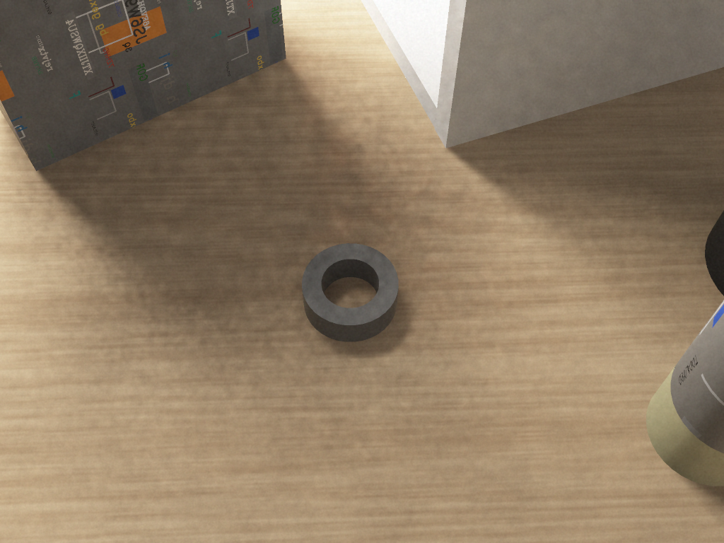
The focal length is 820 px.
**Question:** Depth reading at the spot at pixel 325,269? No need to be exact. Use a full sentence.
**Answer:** By my estimate, the spot at pixel 325,269 is 18 inches from the camera.

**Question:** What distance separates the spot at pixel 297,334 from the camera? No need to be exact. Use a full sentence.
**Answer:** Seen from the camera, the spot at pixel 297,334 lies at a depth of 18 inches.

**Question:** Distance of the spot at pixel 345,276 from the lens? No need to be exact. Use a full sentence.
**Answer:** Along the camera's viewing axis, the spot at pixel 345,276 is 19 inches out.

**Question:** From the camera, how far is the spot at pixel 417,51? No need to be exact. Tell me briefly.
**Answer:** The depth of the spot at pixel 417,51 is 22 inches.

